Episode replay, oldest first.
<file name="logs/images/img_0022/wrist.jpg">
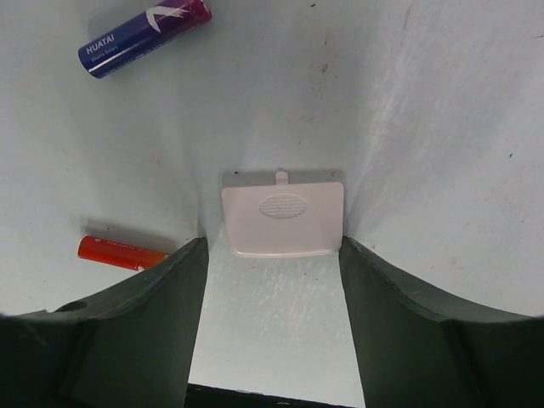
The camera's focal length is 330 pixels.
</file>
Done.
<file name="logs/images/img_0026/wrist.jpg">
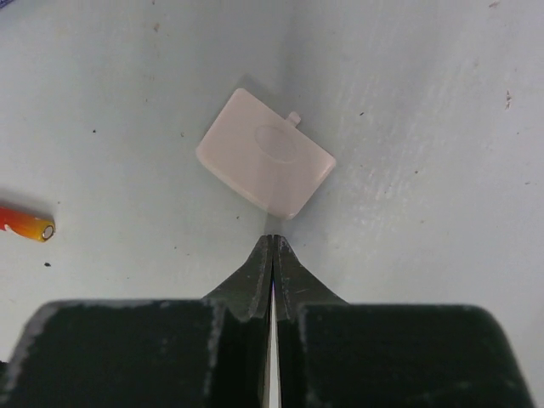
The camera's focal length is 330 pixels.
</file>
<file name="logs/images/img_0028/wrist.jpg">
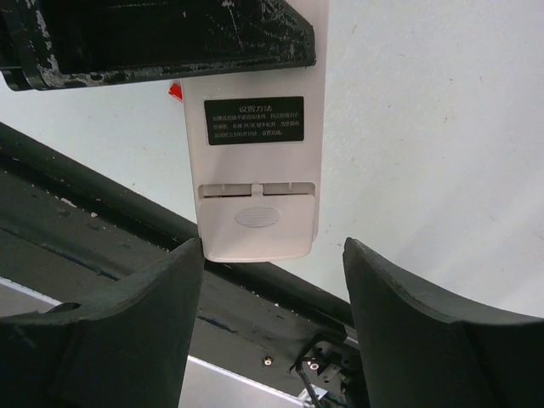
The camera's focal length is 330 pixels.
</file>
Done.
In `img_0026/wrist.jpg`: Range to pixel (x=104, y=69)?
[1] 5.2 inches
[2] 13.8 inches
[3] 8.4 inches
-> 1
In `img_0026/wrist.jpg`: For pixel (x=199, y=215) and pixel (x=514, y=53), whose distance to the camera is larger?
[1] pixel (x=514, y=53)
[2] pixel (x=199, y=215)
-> 2
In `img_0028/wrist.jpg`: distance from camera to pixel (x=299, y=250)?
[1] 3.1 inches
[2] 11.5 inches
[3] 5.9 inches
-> 3
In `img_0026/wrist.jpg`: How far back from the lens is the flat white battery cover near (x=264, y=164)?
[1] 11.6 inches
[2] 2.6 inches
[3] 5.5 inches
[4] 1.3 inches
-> 3
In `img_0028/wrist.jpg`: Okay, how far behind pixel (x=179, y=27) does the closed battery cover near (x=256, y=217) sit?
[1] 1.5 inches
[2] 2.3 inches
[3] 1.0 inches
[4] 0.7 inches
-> 1
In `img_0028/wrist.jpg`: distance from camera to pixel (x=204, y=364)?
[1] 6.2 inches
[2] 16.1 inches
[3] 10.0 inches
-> 2
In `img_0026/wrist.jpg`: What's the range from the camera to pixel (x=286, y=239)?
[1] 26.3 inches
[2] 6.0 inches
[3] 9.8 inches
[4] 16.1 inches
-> 2
